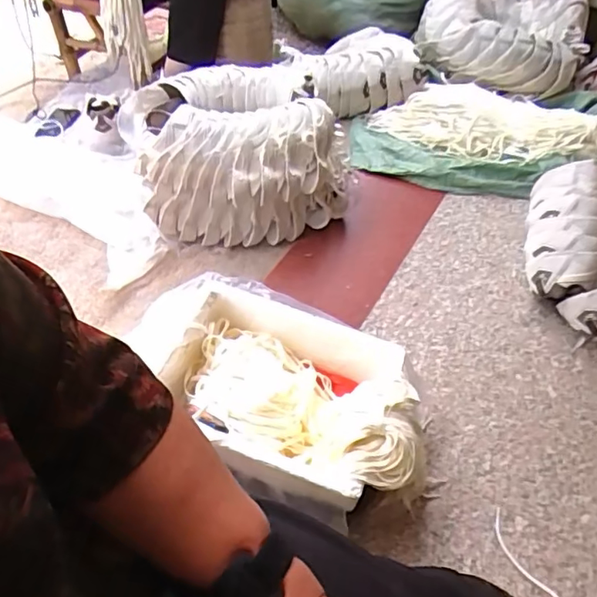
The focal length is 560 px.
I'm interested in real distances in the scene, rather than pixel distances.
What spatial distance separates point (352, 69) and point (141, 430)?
138.0 centimetres

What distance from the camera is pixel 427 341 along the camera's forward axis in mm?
1062

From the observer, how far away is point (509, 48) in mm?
1476

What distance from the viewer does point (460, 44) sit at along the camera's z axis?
1.497 meters

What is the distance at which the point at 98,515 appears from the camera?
315 millimetres

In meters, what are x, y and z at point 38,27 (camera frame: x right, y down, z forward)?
(-0.801, -0.834, 1.737)

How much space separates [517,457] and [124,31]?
1526 mm

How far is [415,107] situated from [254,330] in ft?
2.809

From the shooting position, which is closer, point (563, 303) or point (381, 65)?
point (563, 303)

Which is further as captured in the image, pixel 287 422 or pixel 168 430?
pixel 287 422

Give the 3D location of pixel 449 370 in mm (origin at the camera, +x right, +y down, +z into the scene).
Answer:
(275, 133, 1019)

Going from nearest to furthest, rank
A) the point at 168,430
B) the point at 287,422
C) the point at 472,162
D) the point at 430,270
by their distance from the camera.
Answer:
1. the point at 168,430
2. the point at 287,422
3. the point at 430,270
4. the point at 472,162

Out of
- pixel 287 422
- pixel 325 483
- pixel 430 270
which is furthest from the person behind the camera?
pixel 430 270

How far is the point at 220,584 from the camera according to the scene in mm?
324

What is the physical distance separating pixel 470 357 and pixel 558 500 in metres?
0.279

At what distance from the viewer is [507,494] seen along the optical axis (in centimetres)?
88.1

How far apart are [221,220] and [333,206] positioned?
0.259 meters

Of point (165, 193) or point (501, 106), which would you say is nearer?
point (165, 193)

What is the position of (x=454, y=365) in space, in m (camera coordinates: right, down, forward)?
(0.286, 0.123, 1.025)

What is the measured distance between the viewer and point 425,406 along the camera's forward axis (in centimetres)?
90.0

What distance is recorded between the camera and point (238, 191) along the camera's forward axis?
1147 millimetres

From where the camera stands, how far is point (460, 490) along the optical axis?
0.880 meters

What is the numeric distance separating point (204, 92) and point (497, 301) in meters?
0.789
